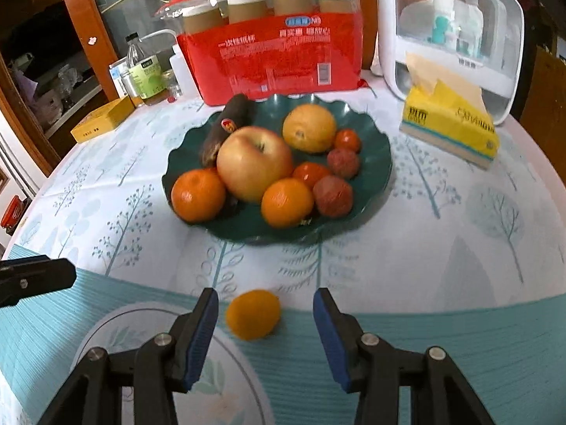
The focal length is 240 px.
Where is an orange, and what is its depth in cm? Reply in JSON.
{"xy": [198, 194], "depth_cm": 18.1}
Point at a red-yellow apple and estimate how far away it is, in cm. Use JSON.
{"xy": [254, 156], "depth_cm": 17.5}
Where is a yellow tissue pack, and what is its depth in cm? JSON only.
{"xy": [440, 118], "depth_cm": 20.2}
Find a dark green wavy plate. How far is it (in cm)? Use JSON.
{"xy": [245, 225], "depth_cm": 19.5}
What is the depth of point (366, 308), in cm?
15.1
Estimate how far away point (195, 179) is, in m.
0.185
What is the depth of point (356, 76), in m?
0.323
